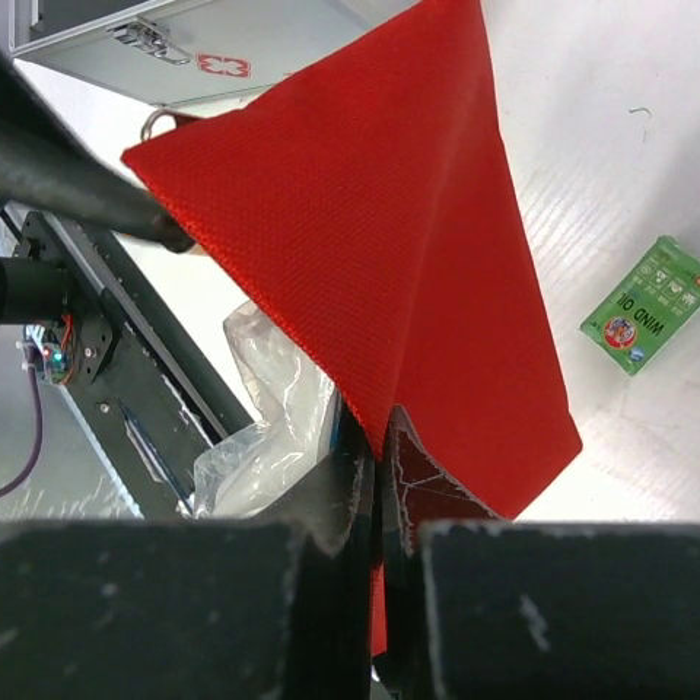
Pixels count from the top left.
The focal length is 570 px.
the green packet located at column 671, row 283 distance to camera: 251 millimeters
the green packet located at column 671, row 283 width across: 32 millimeters
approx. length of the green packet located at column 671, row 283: 55 millimeters
